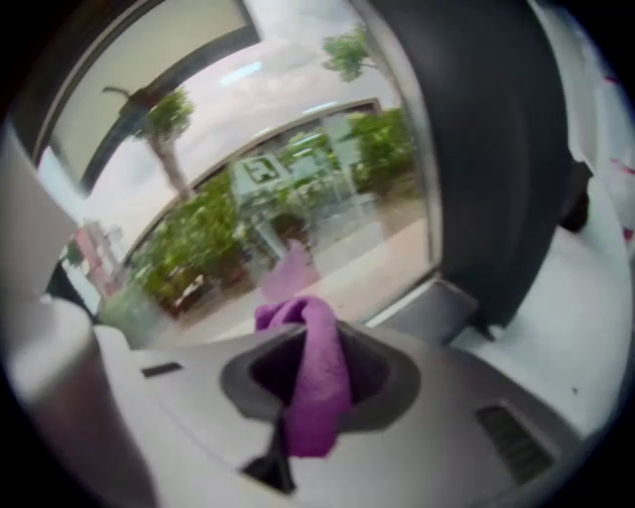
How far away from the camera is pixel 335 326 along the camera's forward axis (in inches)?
3.88

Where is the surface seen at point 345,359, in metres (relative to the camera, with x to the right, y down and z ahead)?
(0.017, 0.072, 0.086)

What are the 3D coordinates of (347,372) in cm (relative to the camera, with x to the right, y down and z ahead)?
(1.8, 7.8, 8.1)

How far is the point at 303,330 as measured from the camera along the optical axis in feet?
0.31

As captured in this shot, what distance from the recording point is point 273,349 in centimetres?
6.8

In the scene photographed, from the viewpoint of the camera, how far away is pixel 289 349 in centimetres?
7.9

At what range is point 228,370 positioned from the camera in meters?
0.04

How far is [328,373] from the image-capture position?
7.7 centimetres

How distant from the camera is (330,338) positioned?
9.3 centimetres

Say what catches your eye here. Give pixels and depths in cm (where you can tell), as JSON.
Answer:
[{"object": "dark frame post", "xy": [496, 149]}, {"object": "cloth", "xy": [316, 377], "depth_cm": 7.5}, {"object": "glass", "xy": [297, 168]}]

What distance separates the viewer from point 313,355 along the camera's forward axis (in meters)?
0.08
